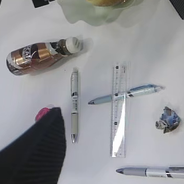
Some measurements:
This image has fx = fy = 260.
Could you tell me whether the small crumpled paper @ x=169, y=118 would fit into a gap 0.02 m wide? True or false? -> false
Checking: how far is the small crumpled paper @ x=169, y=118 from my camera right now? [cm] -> That's 41.1 cm.
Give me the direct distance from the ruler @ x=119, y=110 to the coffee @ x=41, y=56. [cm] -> Roughly 21.4 cm in a straight line.
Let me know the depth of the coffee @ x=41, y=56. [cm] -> Its depth is about 55.2 cm.
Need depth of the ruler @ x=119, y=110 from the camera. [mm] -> Close to 465 mm.
